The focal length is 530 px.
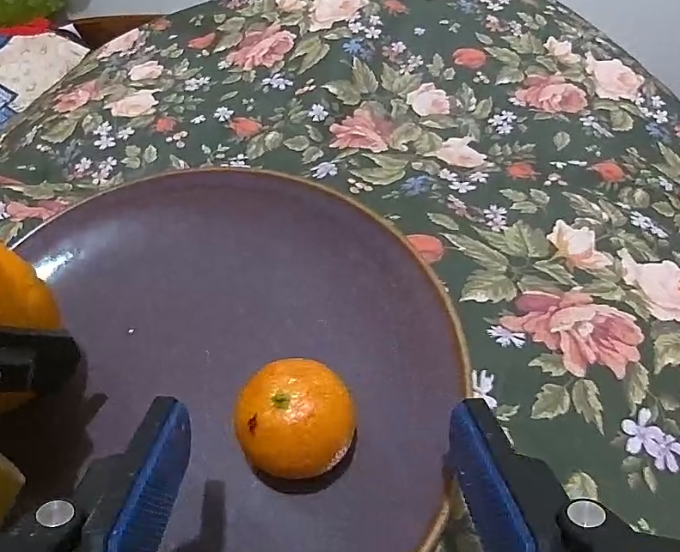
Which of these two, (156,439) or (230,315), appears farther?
(230,315)

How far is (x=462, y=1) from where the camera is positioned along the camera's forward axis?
17.80 inches

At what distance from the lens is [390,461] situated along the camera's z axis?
0.14m

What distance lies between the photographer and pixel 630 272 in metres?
0.24

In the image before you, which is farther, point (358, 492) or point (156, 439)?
point (358, 492)

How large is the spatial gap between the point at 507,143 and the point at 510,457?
30.3 centimetres

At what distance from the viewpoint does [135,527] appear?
0.242 feet

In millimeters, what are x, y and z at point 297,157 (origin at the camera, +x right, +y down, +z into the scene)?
(-28, -80, 352)

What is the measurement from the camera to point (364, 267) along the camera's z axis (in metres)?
0.18

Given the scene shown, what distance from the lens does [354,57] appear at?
0.40 meters

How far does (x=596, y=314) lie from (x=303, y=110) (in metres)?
0.25

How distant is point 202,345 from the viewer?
17.8 centimetres

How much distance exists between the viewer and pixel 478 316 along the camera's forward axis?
0.20 meters

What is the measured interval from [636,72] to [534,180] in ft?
0.75

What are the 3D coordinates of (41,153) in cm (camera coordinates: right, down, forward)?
(-22.7, -9.5, 35.5)

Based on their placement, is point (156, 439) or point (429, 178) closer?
point (156, 439)

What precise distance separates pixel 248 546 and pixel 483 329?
0.11 m

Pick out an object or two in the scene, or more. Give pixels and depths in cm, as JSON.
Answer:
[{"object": "small mandarin", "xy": [296, 416], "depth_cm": 13.2}, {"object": "matt woven floral cloth", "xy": [573, 193], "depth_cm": 28.9}, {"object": "plate", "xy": [247, 262], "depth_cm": 19.6}]
